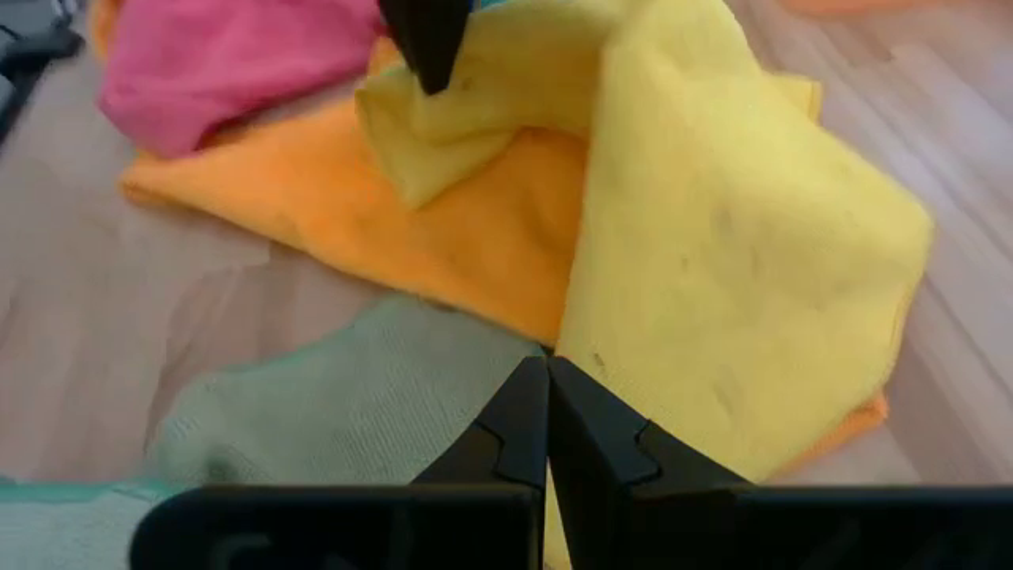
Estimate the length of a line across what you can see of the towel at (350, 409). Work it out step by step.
Physical span ~ 14.1 cm
Edges: (183, 484), (516, 336)
Span in pixels = sqrt((516 - 183)**2 + (484 - 336)**2) = 364 px
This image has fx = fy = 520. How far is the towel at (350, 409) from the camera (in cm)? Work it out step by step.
Depth = focal length * physical span / span in pixels = 520 * 14.1 / 364 = 20.1 cm
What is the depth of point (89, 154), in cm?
32.1
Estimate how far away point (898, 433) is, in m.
0.19
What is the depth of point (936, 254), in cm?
22.9
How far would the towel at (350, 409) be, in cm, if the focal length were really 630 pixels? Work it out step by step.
Depth = focal length * physical span / span in pixels = 630 * 14.1 / 364 = 24.4 cm
